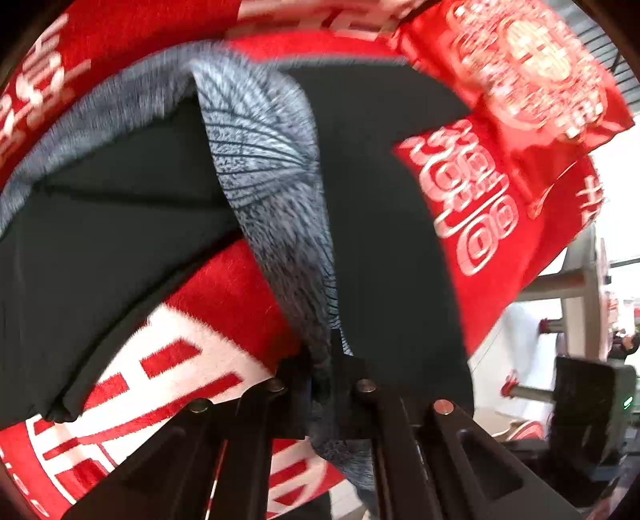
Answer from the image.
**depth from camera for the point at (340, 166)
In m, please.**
0.148 m

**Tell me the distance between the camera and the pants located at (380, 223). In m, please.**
0.148 m

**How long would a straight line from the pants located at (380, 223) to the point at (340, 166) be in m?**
0.045 m

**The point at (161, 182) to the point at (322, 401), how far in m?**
0.136 m

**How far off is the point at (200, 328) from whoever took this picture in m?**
0.116 m

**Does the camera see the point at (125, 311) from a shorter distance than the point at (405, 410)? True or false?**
false

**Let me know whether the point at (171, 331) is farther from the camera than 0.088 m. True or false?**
true

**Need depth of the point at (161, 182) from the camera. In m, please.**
0.107 m

